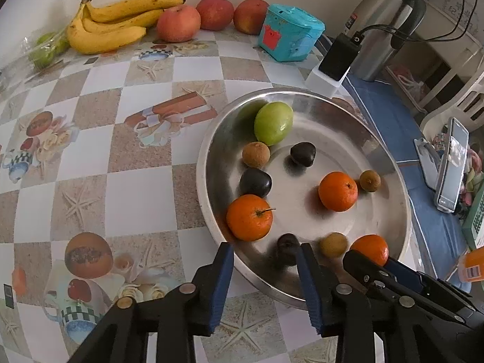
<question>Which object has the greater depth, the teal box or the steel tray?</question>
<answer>teal box</answer>
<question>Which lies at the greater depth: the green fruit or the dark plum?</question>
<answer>green fruit</answer>
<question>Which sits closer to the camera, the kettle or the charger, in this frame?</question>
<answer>charger</answer>
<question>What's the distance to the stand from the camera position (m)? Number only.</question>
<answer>0.319</answer>
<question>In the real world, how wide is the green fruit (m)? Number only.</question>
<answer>0.037</answer>
